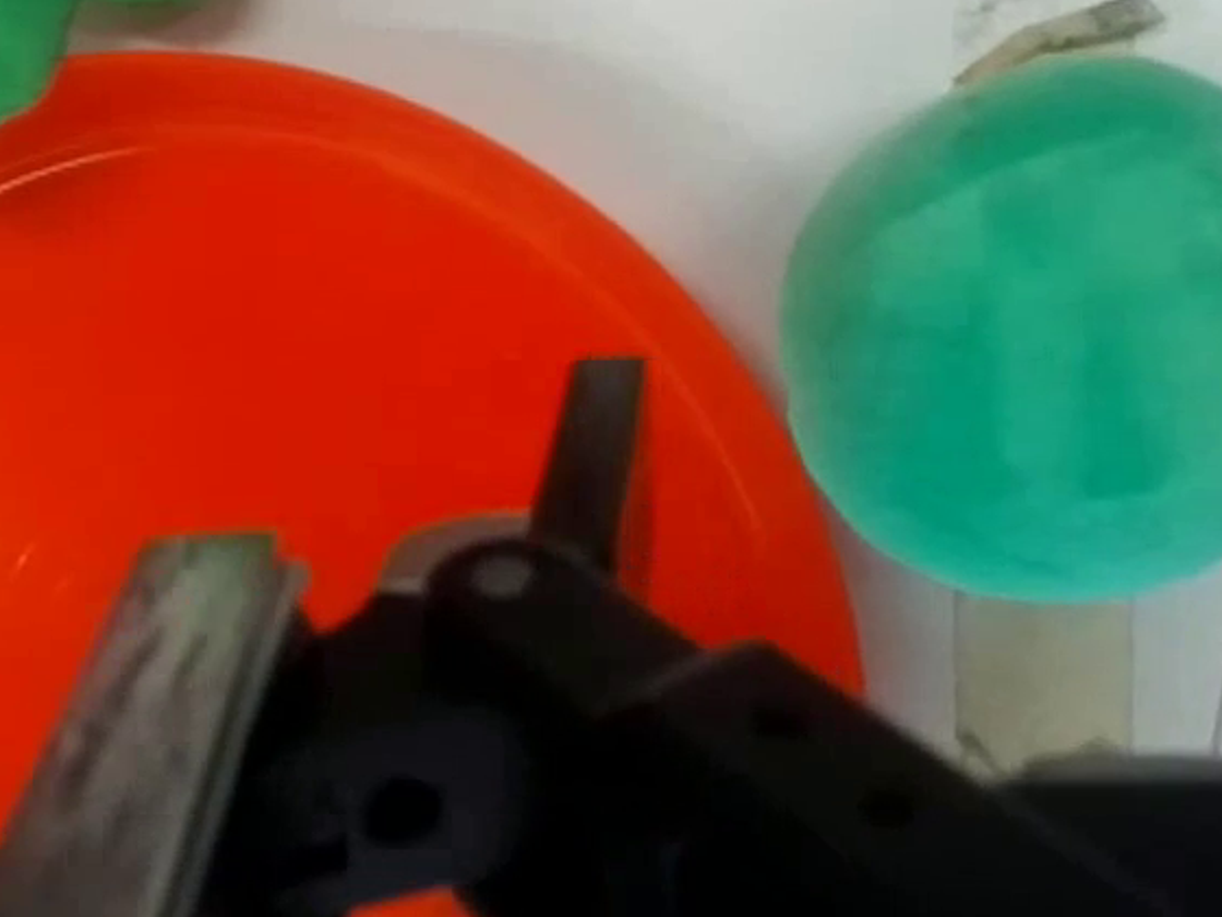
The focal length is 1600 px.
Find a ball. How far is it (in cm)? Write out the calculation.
Position in the image: (1068, 289)
Opposite edges: (981, 83), (1149, 586)
Apparent size = sqrt((1149 - 981)^2 + (586 - 83)^2) = 530 px
Physical size ≈ 6.0 cm
Depth = focal length * physical size / apparent size = 1600 * 6.0 / 530 = 18.1 cm
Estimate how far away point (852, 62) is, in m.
0.224
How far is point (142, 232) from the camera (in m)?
0.227
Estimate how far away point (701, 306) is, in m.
0.229
